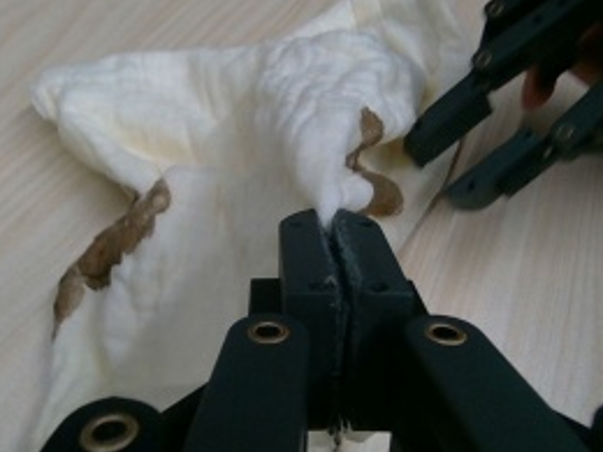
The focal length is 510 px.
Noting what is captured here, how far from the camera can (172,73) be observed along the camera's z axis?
0.210m

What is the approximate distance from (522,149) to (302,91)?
0.287 ft

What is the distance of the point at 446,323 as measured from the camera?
7.7 cm

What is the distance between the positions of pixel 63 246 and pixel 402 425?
0.488ft

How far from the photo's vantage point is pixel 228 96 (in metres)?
0.201

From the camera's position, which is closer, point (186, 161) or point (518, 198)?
point (186, 161)

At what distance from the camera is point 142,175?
0.192 metres

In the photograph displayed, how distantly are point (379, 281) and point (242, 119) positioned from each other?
0.128 m

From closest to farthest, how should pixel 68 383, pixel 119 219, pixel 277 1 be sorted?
pixel 68 383 < pixel 119 219 < pixel 277 1

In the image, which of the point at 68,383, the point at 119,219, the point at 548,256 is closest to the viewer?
the point at 68,383

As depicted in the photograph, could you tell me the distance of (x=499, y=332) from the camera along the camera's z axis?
0.200m

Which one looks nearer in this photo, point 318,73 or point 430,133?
point 318,73

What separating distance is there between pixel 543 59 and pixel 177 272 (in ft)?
0.548

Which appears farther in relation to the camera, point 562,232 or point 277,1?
point 277,1

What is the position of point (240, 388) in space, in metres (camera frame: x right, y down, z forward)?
(-0.008, 0.020, 0.062)

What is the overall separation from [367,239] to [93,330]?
108 mm

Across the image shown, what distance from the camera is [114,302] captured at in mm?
165

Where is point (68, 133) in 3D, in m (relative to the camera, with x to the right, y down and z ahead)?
(-0.092, -0.037, 0.195)

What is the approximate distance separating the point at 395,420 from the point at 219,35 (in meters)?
0.241

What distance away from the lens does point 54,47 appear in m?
0.241

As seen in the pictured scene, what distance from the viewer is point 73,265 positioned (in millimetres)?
171

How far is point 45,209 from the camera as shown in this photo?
18.9 centimetres

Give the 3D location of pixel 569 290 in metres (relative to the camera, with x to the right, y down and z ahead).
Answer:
(0.114, 0.028, 0.219)
